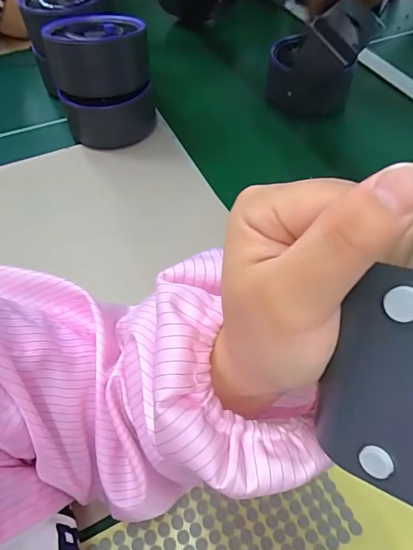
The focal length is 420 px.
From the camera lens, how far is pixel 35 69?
797mm

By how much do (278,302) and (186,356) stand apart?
0.210 ft

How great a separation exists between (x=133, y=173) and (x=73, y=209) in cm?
11.3

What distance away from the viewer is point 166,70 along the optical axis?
825 mm

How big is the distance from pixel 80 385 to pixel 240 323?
0.572 feet

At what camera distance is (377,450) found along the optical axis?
13.4 centimetres

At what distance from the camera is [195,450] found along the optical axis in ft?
0.563

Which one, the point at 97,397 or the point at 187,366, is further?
the point at 97,397

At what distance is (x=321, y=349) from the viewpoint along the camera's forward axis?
0.445ft

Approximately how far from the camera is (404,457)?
0.424ft

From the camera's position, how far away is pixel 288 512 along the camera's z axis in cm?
35.4

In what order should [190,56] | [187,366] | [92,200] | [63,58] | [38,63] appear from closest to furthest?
[187,366]
[63,58]
[92,200]
[38,63]
[190,56]

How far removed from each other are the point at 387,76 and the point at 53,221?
0.614 meters

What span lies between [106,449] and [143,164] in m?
0.461

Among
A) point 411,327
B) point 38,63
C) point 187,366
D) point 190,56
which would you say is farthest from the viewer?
point 190,56

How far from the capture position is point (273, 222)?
0.137 metres

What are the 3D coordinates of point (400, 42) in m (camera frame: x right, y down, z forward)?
(0.421, -0.504, 0.918)

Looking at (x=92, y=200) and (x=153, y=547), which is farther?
(x=92, y=200)

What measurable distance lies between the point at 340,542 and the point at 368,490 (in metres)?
0.049

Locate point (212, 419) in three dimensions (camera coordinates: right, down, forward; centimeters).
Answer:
(0.2, 6.4, 18.6)

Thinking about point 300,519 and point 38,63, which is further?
point 38,63

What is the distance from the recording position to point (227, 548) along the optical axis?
13.37 inches

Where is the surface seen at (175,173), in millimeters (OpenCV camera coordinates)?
(-48, -155, 648)
